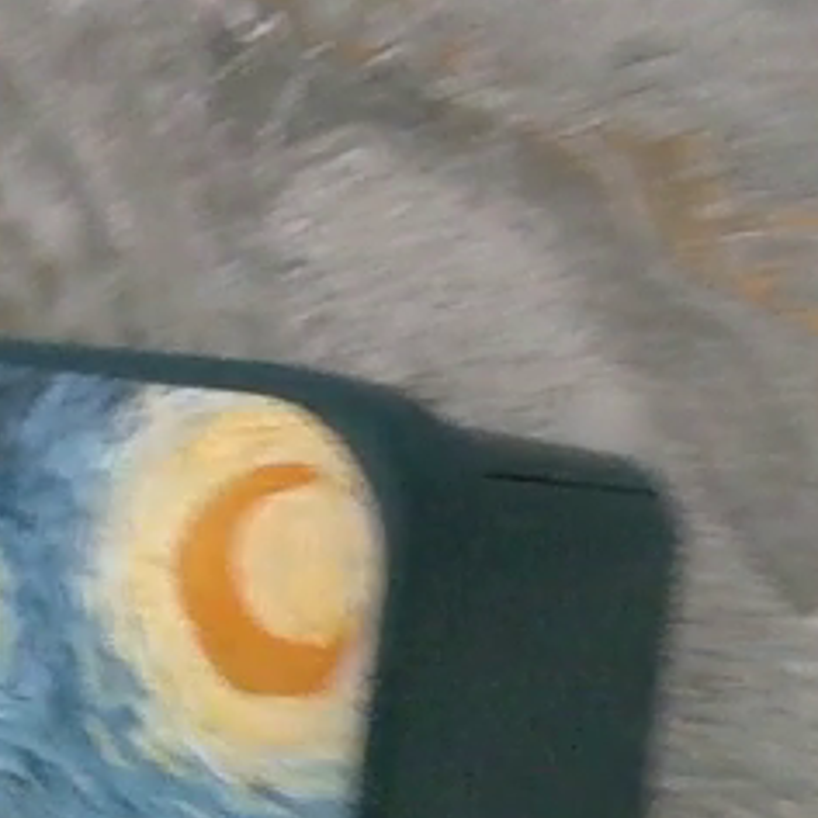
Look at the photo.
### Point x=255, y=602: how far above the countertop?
7.6 centimetres

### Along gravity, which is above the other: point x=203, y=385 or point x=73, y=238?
Point x=203, y=385

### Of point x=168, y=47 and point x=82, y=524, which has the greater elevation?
Point x=82, y=524

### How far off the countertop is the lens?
17.0 centimetres

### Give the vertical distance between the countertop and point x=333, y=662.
7.6 centimetres

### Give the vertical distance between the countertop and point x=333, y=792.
7.5 centimetres

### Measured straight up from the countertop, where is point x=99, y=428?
7.6 centimetres

